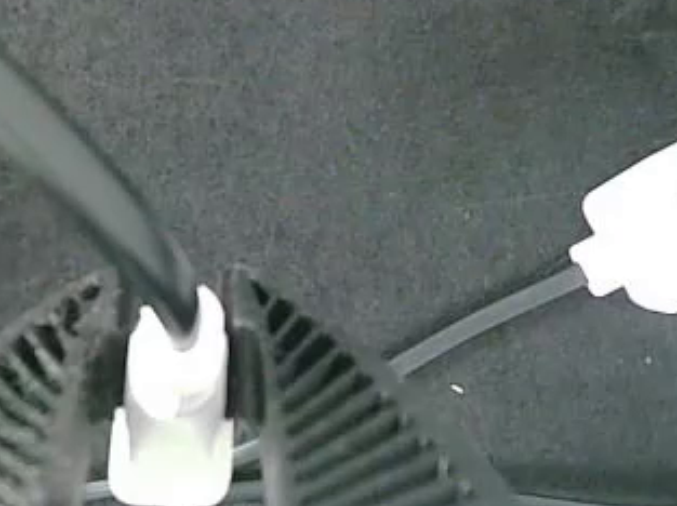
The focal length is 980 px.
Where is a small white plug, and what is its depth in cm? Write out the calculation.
Position in the image: (171, 416)
Edges: (124, 398), (226, 398)
Apparent size = 226 − 124 = 102 px
Physical size ≈ 1.2 cm
Depth = focal length × physical size ÷ apparent size = 980 × 1.2 ÷ 102 = 11.5 cm
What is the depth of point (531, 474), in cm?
21.0
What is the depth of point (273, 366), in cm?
10.8
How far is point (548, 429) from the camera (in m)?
0.21
